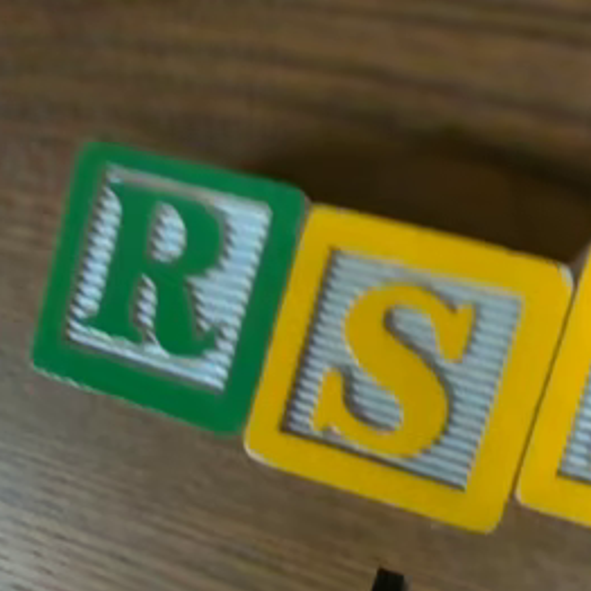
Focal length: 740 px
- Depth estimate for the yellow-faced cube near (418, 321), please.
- Around 8.2 cm
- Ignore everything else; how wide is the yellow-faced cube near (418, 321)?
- Around 3.0 cm
